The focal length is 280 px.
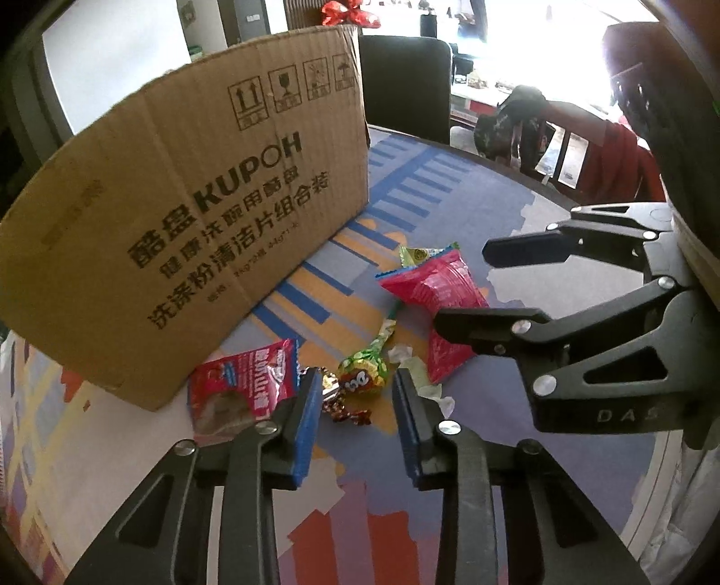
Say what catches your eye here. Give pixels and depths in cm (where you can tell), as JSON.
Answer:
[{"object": "shiny foil candy", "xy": [335, 396], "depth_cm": 13.3}, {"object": "table", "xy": [600, 465]}, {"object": "small red packet", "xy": [243, 391], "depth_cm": 13.2}, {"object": "green lollipop", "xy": [364, 371], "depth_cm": 13.0}]

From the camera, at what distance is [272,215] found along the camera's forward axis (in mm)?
144

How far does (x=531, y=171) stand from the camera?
429 millimetres

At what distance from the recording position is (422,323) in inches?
6.53

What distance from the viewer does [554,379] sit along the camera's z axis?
0.188 ft

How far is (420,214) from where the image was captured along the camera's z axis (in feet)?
0.716

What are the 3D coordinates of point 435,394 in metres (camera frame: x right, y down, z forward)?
(0.042, 0.047, 0.136)

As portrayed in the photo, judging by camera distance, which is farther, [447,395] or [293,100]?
[447,395]

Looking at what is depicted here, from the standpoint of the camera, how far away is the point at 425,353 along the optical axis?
155 mm

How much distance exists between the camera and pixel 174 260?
107 millimetres

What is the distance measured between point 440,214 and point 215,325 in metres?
0.190

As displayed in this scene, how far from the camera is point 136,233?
0.083m

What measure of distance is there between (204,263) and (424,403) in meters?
0.119

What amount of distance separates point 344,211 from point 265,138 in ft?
0.310

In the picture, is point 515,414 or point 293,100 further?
point 515,414

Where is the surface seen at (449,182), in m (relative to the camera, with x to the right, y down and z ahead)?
(0.091, -0.121, 0.242)

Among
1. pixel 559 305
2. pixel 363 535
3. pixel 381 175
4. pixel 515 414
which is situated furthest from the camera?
pixel 381 175

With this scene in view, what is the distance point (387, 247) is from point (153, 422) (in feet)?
0.694
